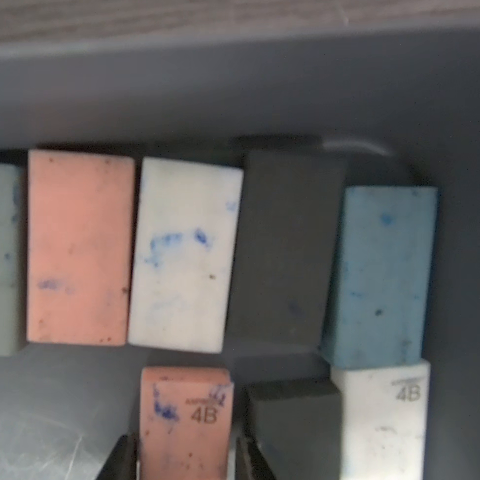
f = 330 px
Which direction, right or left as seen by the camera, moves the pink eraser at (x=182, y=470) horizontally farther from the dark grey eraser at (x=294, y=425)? Left
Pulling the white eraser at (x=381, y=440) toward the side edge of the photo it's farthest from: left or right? Left
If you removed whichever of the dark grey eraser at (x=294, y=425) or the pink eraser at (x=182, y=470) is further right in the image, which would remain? The pink eraser
